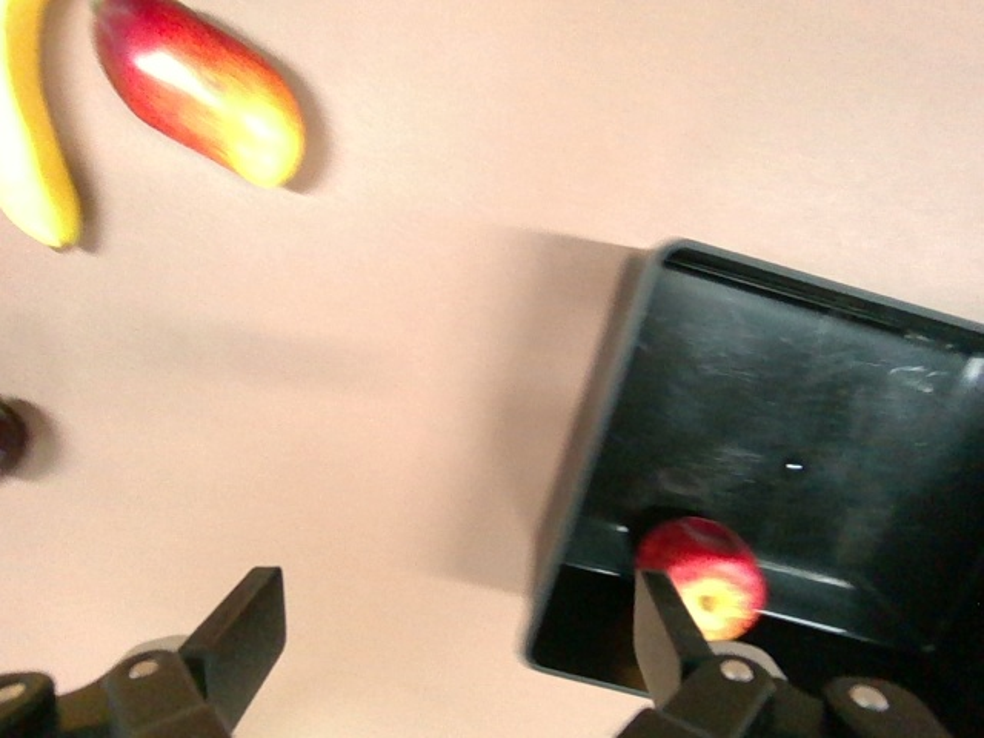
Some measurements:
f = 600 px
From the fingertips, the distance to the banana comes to 35.4 cm.
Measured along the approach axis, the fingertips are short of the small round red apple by 17.8 cm.
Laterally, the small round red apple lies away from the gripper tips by 13.8 cm right.
